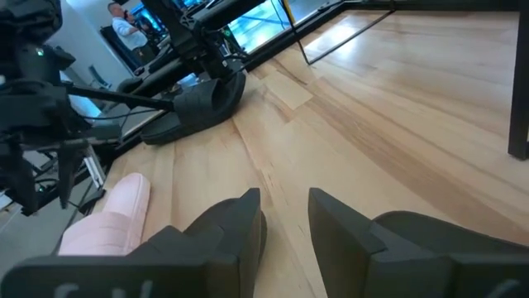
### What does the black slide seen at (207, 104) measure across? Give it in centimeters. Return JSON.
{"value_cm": 8.4}

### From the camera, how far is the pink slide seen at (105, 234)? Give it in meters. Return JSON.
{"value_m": 0.352}

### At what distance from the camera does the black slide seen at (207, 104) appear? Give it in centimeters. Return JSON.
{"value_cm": 51.4}

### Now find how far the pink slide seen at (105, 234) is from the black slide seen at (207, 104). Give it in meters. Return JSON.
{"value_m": 0.277}

